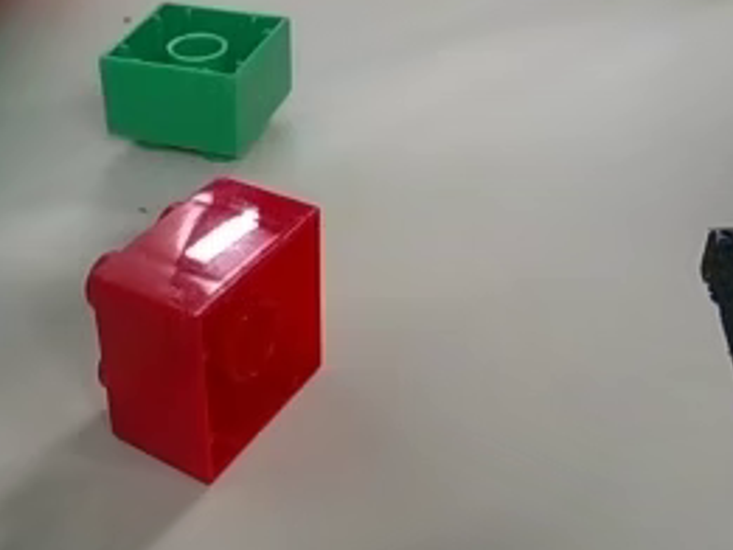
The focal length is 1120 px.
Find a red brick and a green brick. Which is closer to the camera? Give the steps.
Red brick: pixel (203, 329), depth ≈ 15.3 cm
Green brick: pixel (192, 77), depth ≈ 24.3 cm
Compare the depths: 15.3 < 24.3
Answer: red brick
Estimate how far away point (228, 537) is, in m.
0.16
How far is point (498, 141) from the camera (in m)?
0.24
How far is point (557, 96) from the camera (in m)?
0.26
